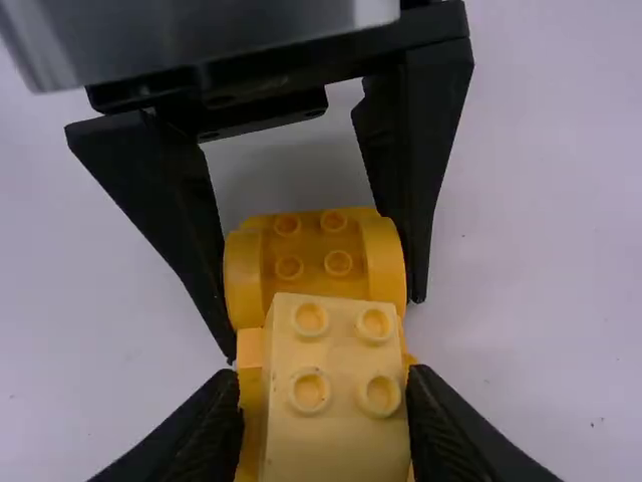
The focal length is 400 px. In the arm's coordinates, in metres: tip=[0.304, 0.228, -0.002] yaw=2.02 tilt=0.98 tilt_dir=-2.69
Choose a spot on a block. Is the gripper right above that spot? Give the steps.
Block: at (342, 253)
Spot straight below the gripper: (325, 390)
Offset right in the image ≈ 0.006 m
Offset up in the image ≈ 0.042 m
Image right, in the arm's axes = (cos(yaw), sin(yaw)) = (cos(2.02), sin(2.02)) = (-0.434, 0.901)
Image up, in the arm's axes = (-sin(yaw), cos(yaw)) = (-0.901, -0.434)
Move = offset right × image right + offset up × image up = 0.006 × (-0.434, 0.901) + 0.042 × (-0.901, -0.434) = (-0.040, -0.013) m
Target = tip + move = (0.304, 0.228) + (-0.040, -0.013) = (0.264, 0.215) m
Length of the move = √((-0.040)² + (-0.013)²) = 0.042 m
Lined up (within 0.02 m)? 0.042 ≥ 0.02, so no
